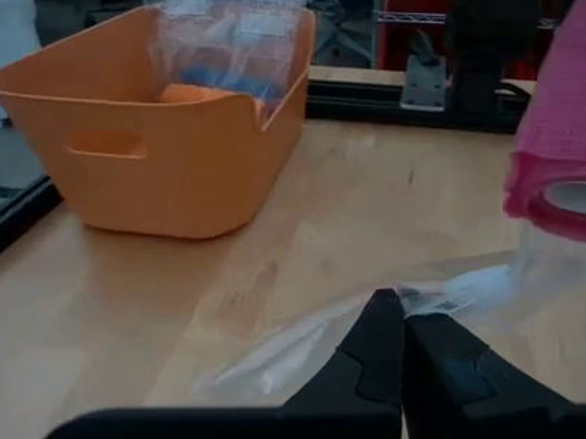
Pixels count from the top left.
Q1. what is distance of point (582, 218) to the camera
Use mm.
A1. 130 mm

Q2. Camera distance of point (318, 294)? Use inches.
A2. 12.7 in

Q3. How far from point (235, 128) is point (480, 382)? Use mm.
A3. 280 mm

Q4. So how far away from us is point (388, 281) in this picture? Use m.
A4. 0.328 m

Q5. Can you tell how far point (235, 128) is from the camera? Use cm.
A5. 32.1 cm

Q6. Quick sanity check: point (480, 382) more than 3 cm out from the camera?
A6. yes

